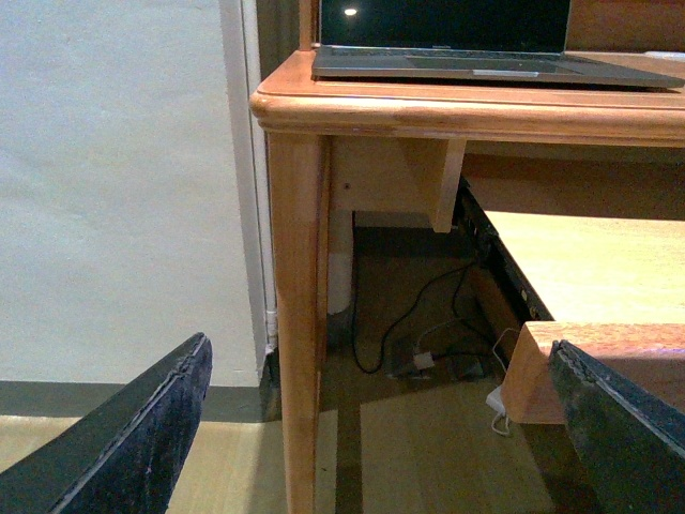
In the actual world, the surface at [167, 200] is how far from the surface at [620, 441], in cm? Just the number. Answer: 66.0
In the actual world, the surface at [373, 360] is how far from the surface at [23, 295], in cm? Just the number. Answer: 73.8
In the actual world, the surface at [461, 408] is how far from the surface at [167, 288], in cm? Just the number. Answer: 67.2
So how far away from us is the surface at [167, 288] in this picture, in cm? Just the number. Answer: 73.0
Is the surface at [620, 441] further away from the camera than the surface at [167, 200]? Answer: No.
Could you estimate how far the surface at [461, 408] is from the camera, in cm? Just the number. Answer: 95.3
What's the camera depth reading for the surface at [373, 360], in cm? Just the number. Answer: 107.0
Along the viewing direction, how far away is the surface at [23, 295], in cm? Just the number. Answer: 72.6
